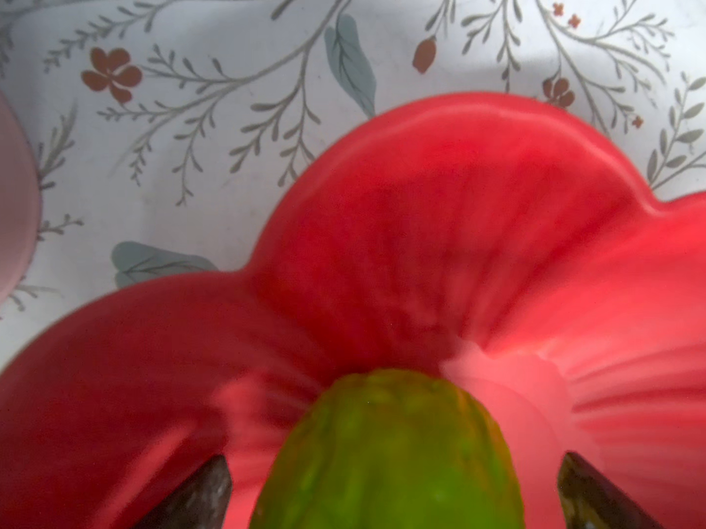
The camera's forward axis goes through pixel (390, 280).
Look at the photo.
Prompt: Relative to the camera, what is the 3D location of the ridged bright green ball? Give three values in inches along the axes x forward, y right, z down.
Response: (2.6, 0.0, 1.5)

